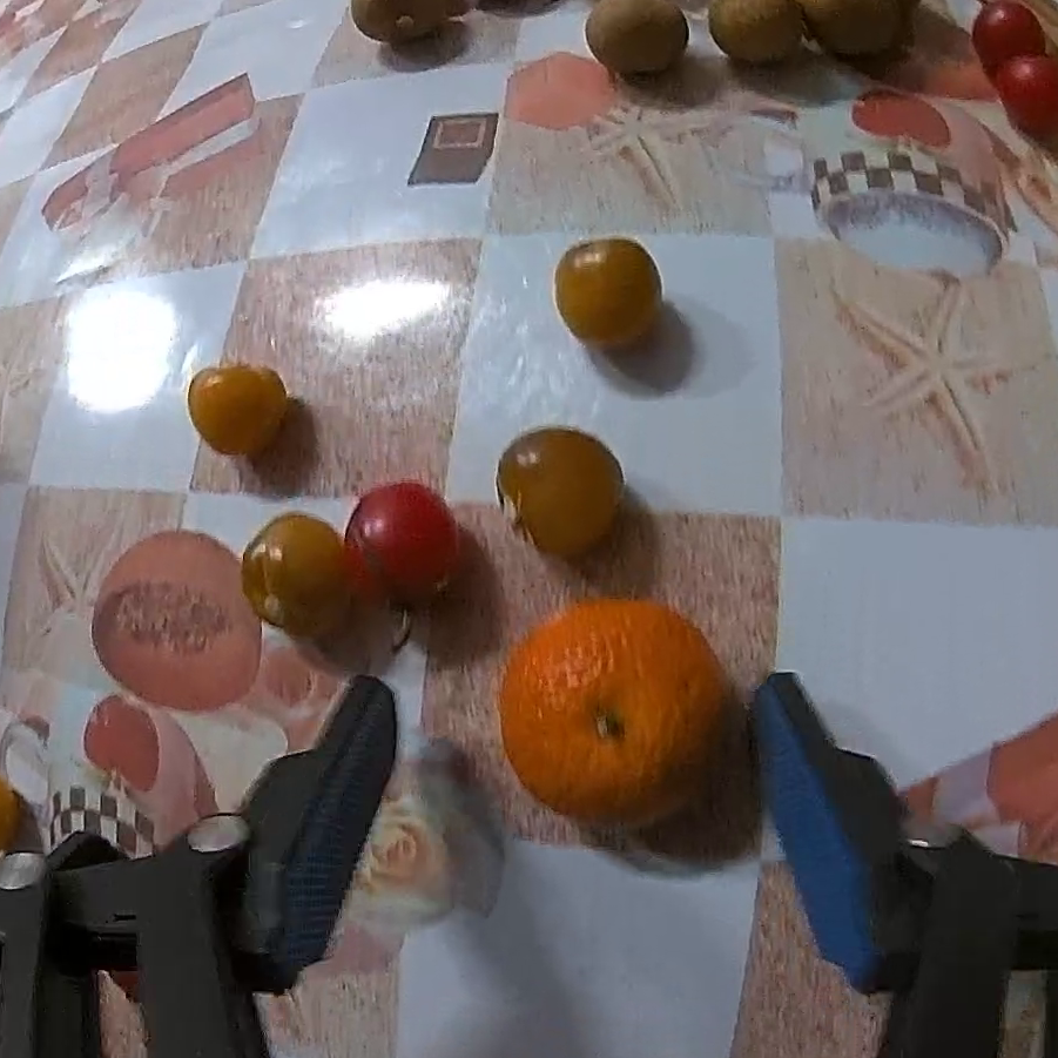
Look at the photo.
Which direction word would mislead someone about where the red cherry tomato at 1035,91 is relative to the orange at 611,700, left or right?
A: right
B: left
B
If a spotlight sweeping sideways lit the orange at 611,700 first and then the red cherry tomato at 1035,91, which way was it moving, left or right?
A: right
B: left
A
